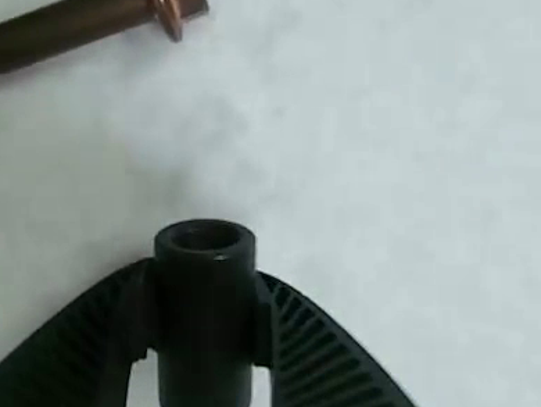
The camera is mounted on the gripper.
Does the spot at (448, 256) lie farther from the camera than the spot at (82, 316)?
Yes.
Tell me how far into the scene the spot at (440, 339) sits, measured from the camera. Tell me briefly.
Around 14.1 cm.
Depth to the spot at (396, 6), please. Tell me briefly.
Looks like 13.6 cm.
depth of the spot at (101, 174)
Tell me briefly.
Looks like 13.5 cm.
How far off is the spot at (139, 7) from whoever took this picture? Tell me briefly.
12.2 cm.
